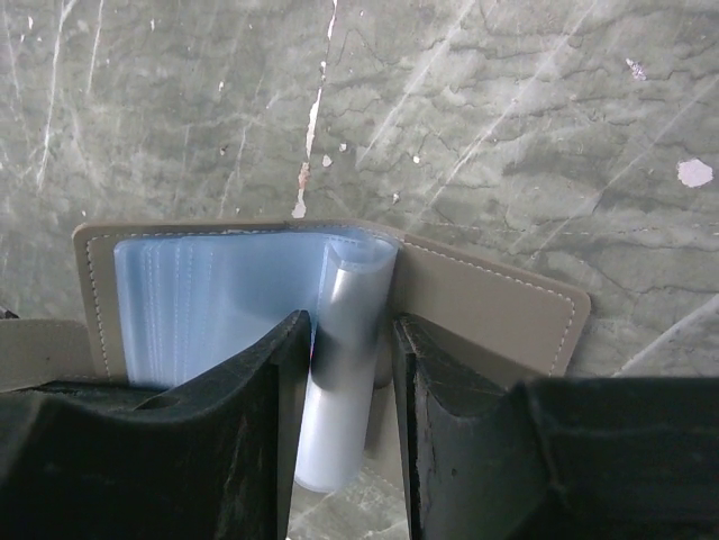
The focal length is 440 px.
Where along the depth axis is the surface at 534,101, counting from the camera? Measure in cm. 12.4
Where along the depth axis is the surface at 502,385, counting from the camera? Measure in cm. 14.8
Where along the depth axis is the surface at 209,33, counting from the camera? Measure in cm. 17.5
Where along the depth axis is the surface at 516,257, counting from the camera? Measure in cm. 13.7
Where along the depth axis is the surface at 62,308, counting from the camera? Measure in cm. 29.7
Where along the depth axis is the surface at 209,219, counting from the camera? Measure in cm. 20.2
